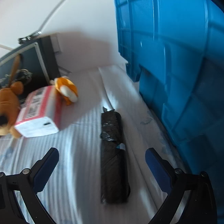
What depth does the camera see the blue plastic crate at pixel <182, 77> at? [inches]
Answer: It's about 3.0 inches away.
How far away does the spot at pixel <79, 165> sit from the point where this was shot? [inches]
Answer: Close to 5.3 inches.
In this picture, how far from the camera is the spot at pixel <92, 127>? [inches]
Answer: Maybe 7.2 inches.
